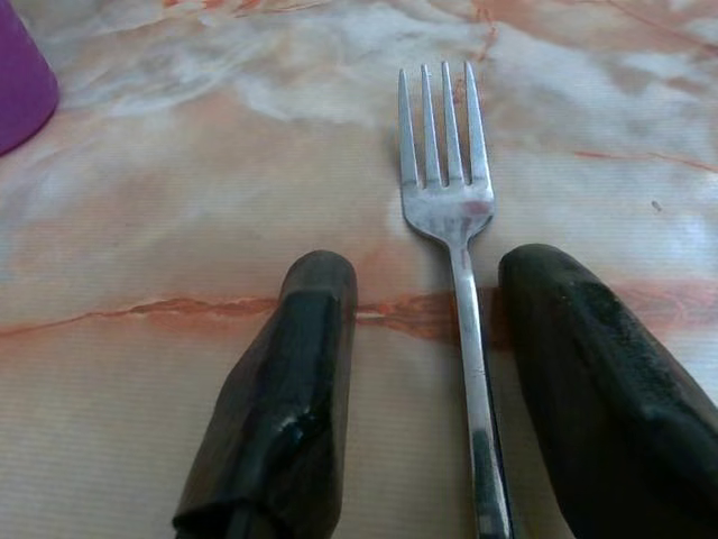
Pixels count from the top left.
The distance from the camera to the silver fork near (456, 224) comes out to 0.115 m.
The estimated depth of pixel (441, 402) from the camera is 0.092 m.
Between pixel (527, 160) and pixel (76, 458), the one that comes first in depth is pixel (76, 458).
